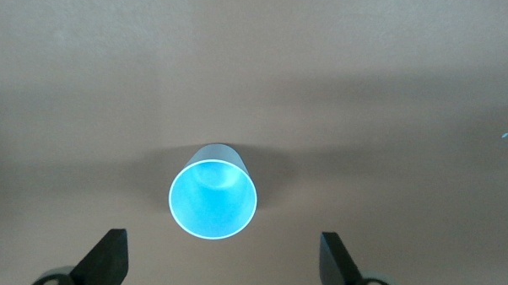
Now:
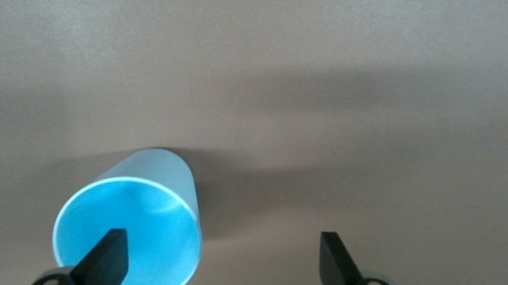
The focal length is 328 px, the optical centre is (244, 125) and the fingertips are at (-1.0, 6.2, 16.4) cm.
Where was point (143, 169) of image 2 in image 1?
[216, 154]
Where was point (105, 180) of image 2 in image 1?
[195, 163]
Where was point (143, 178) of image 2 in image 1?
[219, 159]
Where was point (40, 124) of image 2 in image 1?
[141, 121]
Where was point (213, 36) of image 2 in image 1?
[258, 49]
